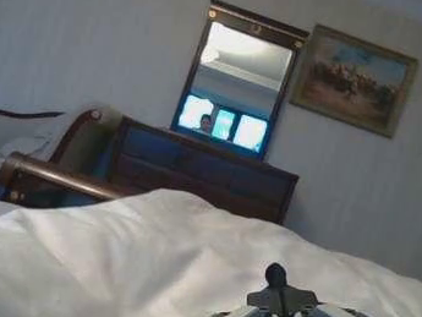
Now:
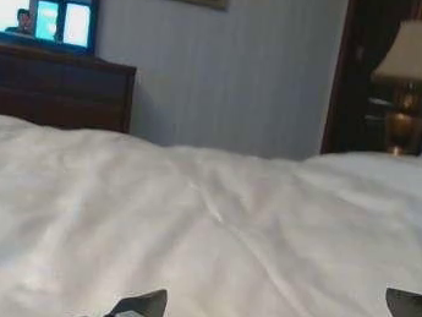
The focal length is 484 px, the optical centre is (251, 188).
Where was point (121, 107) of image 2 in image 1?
[277, 208]
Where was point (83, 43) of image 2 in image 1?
[256, 149]
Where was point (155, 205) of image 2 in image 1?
[337, 290]
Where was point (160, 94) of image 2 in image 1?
[314, 205]
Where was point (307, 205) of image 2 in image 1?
out of view
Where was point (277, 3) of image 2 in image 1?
out of view
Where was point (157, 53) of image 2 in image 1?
[319, 167]
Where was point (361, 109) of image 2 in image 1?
out of view
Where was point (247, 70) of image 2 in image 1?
[403, 197]
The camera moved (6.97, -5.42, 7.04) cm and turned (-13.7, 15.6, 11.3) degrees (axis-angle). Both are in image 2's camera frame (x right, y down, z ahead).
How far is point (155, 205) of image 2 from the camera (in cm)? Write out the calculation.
Same point in image 1: (337, 290)
Lens distortion: small
Without the rotation = (337, 290) rotated by (13.7, -15.6, -11.3) degrees = (210, 167)
Shift in x = 210 - 155 = 55 px
Pixels from centre = 210 - 251 = -41 px
Depth = (focal length * move right - pixels from centre * move ahead) / shift = (484 * 6.97 - (-41) * 7.04) / 55 = (3373.48 - (-288.64)) / 55 = 3662.12 / 55 = 66.6 cm
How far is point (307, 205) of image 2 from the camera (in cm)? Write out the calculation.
Same point in image 1: out of view, so can't triangulate
Estimated depth ~ 86.4 cm
